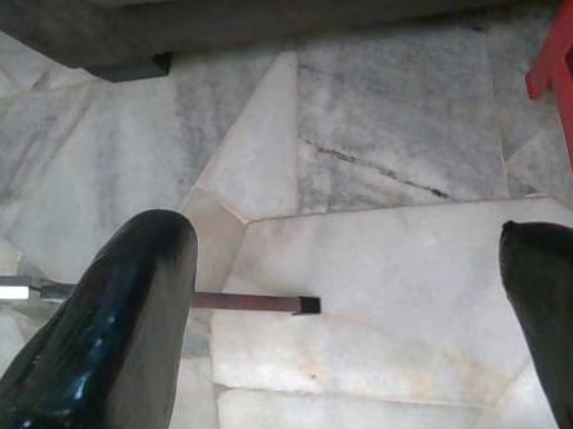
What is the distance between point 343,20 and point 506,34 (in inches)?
9.50

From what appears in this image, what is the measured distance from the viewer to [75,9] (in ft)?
2.25

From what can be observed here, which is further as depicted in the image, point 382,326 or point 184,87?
point 184,87

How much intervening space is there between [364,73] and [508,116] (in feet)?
0.72

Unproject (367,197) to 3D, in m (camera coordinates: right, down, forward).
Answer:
(0.115, -0.024, 0.731)

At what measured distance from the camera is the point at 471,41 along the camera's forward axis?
2.426 ft

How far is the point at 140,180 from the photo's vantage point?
860mm

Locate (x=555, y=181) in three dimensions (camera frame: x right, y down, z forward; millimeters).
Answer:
(346, -42, 660)

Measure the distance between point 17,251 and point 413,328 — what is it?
66.3 cm

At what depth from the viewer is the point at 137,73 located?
2.892 ft

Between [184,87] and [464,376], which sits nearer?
[464,376]

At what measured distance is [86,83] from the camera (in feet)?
3.11

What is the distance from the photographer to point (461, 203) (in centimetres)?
69.0

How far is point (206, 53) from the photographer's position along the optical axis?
880mm

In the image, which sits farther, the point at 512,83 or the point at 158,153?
the point at 158,153

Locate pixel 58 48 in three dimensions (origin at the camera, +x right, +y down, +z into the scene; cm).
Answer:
(-34.2, -25.0, 78.2)

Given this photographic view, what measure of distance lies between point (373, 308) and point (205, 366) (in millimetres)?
249

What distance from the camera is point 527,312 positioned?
95 millimetres

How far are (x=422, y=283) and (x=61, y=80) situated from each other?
0.74 metres

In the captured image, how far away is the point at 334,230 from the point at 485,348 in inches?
9.62

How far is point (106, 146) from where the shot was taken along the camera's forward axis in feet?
2.94
